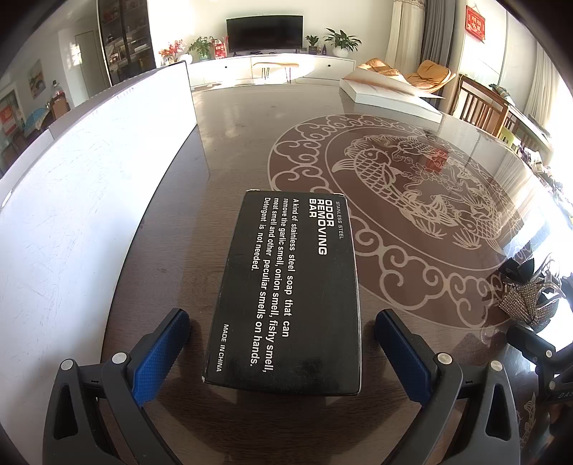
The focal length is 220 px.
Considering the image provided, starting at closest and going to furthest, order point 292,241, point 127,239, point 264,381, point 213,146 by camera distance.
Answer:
point 264,381, point 292,241, point 127,239, point 213,146

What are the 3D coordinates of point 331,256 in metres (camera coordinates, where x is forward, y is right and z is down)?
(0.096, 0.023, 0.004)

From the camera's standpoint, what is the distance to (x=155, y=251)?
0.141 m

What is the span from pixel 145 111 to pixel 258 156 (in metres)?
0.120

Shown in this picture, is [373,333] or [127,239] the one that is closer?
[373,333]

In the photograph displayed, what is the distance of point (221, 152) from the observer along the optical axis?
8.37 inches

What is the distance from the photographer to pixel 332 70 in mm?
1900

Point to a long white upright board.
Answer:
(90, 172)

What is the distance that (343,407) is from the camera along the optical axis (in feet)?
0.283

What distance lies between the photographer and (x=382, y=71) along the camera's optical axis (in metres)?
1.265

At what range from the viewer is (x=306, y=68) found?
1898mm

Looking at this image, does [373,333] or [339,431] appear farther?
[373,333]

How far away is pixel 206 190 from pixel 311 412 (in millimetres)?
176

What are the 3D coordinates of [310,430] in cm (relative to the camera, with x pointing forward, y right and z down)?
(8.0, 1.5, 8.9)

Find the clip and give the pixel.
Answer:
[526, 293]

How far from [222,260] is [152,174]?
0.115m

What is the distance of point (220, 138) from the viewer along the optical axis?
0.758 feet

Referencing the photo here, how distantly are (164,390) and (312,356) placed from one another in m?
0.086

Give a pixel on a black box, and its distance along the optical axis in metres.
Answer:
[287, 290], 0.087 metres

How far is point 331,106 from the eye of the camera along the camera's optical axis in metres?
0.301
